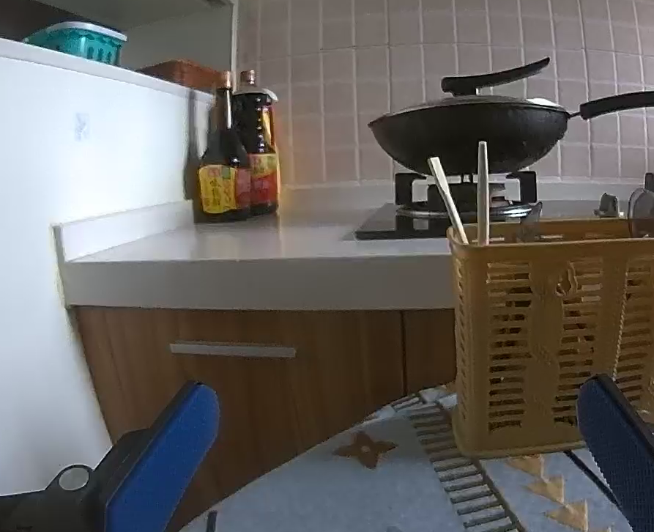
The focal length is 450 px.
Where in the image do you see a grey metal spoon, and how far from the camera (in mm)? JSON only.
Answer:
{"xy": [649, 212], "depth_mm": 267}

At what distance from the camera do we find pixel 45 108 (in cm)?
43.1

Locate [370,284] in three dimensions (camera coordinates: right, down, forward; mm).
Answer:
(38, 17, 398)

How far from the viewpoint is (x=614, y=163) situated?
842mm

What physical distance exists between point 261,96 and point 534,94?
57.9 cm

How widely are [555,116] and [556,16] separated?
19.00 inches

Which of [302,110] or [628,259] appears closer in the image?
[628,259]

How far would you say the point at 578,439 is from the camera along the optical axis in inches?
9.84

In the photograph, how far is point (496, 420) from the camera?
0.260 meters

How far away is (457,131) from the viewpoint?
54.4 centimetres

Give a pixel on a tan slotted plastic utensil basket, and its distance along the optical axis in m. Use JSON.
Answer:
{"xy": [586, 337], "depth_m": 0.234}

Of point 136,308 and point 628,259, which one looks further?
point 136,308

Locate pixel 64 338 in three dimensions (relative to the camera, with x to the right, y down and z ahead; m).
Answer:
(-0.323, 0.086, 0.477)

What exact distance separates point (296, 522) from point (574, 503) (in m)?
0.162

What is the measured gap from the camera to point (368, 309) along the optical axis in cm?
40.4

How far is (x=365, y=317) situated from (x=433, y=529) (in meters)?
0.231

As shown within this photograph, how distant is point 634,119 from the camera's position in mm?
808

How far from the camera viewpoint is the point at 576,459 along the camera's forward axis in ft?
0.787

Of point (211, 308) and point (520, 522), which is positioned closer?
point (520, 522)
